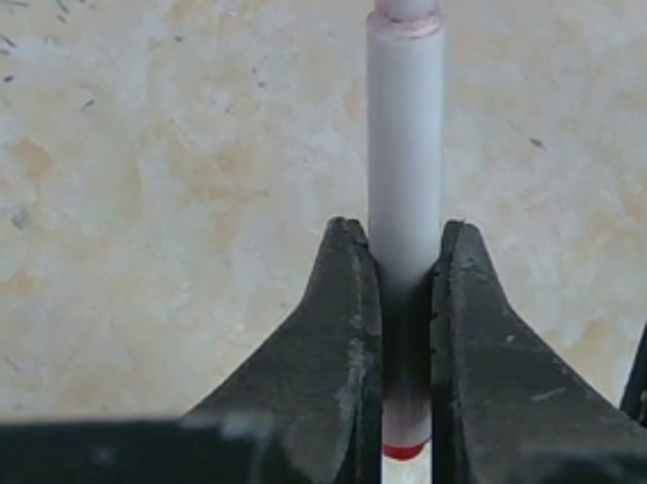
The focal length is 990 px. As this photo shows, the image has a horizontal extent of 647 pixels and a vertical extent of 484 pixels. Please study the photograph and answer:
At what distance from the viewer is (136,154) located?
1.407 ft

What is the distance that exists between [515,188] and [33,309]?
0.226 meters

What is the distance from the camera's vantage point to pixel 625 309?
470 millimetres

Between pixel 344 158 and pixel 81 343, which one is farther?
pixel 344 158

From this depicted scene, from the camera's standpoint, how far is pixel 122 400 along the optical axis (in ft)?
1.291

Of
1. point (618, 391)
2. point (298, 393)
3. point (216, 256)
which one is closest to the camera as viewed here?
point (298, 393)

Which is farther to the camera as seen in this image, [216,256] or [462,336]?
[216,256]

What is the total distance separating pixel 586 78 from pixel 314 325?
1.450ft

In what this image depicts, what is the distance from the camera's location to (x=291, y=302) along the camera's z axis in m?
0.426

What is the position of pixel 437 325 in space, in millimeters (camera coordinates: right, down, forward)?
(13, 9, 110)

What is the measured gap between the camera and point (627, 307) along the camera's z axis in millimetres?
471

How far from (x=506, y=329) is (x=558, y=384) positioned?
16 millimetres

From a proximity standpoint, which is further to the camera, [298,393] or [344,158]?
[344,158]

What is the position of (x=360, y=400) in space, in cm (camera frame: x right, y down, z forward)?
(0.3, 1.4, 8.9)

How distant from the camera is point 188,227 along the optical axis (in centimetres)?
42.5

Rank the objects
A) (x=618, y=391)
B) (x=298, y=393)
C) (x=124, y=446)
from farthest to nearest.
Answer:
(x=618, y=391), (x=298, y=393), (x=124, y=446)

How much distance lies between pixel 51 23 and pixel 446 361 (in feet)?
1.252

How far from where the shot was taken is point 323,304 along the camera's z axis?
11.4 centimetres

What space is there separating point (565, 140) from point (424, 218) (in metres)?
0.391

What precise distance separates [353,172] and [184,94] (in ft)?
0.275

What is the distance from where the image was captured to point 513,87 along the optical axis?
498 mm

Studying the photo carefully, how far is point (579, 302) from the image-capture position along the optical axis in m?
0.465

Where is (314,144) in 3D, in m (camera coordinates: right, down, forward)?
(-0.003, -0.045, 0.455)
